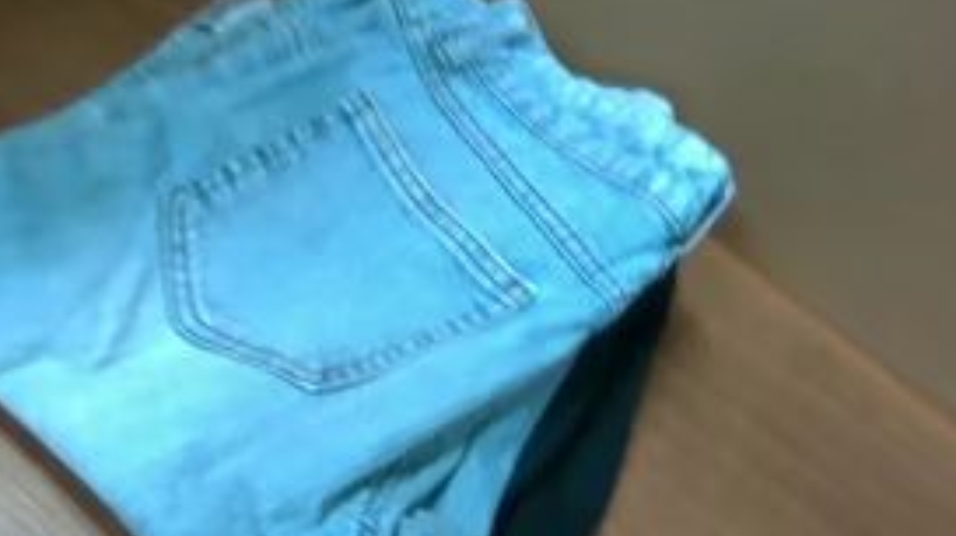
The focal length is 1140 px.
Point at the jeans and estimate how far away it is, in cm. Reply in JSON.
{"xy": [288, 257], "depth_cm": 48.6}
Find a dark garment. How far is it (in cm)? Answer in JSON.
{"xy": [562, 485], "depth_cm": 46.9}
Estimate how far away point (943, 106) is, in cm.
47.9
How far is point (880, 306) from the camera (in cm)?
56.0
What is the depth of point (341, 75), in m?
0.528
